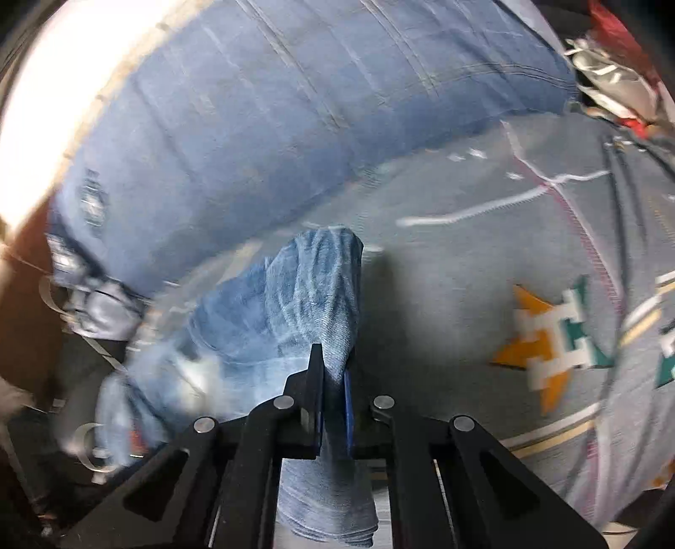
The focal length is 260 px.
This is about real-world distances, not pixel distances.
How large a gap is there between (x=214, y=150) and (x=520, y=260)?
0.432m

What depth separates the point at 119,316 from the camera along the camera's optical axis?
0.467 meters

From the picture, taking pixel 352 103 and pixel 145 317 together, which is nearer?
pixel 352 103

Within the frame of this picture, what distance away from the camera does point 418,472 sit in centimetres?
4.5

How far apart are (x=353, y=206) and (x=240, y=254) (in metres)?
0.207

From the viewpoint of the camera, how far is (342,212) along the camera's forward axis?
312 millimetres

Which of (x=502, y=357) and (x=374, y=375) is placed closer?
(x=502, y=357)

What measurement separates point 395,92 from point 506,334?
1.137ft

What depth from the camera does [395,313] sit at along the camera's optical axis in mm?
194

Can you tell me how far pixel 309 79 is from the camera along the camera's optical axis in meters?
0.295

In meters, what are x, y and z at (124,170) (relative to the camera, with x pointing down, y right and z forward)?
(-0.220, -0.413, 0.358)

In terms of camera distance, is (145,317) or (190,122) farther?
(145,317)

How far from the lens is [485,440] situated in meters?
0.052

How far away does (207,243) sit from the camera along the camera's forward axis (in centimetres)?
44.2

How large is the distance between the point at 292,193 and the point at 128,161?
0.352 meters

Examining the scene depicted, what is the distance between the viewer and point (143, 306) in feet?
1.737

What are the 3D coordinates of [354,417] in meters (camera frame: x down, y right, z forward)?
(0.041, 0.007, 0.071)

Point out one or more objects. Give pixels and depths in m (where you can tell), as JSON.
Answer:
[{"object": "bedspread", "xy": [443, 304], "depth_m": 0.178}, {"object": "jeans", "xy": [312, 304]}]
